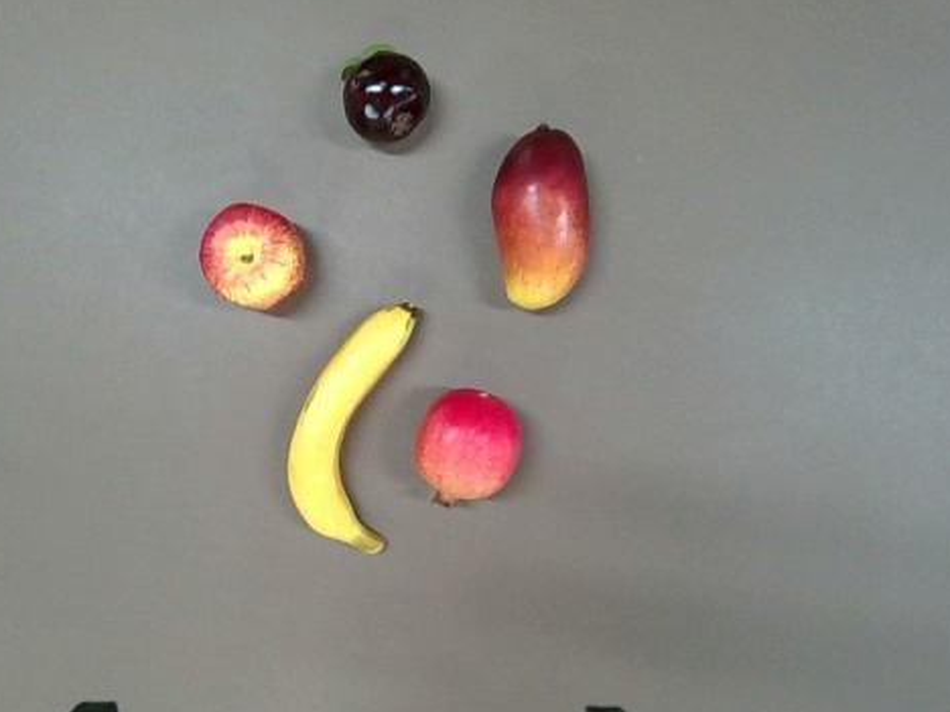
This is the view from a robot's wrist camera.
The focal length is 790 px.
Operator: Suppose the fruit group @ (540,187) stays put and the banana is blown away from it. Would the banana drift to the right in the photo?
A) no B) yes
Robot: A)
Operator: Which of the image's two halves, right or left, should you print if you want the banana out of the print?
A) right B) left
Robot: A)
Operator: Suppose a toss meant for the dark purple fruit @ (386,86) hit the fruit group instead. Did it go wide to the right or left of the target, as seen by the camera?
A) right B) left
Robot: A)
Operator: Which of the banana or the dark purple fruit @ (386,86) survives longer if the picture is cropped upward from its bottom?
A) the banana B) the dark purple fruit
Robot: B)
